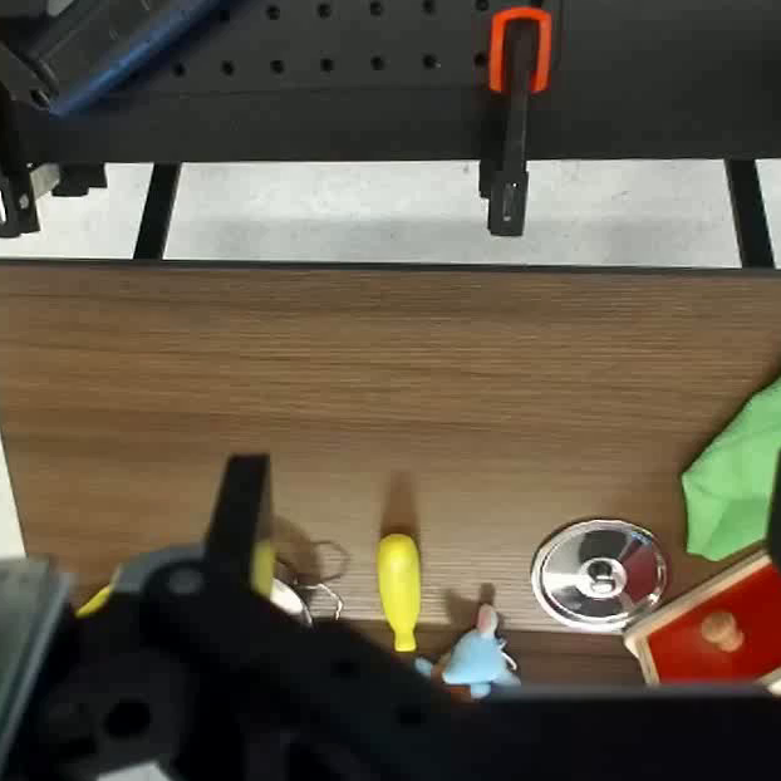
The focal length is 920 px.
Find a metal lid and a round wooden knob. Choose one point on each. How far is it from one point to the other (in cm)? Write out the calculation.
Metal lid: at (602, 561), depth: about 66.3 cm
Round wooden knob: at (718, 628), depth: about 64.1 cm
Difference in the image plane: about 8.7 cm
Depth difference = 66.3 - 64.1 = 2.2 cm
Distance = sqrt(difference in the image plane^2 + depth difference^2) = sqrt(8.7^2 + 2.2^2) = 9.0 cm
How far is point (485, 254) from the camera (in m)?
1.37
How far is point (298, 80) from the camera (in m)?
0.52
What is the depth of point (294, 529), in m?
0.68
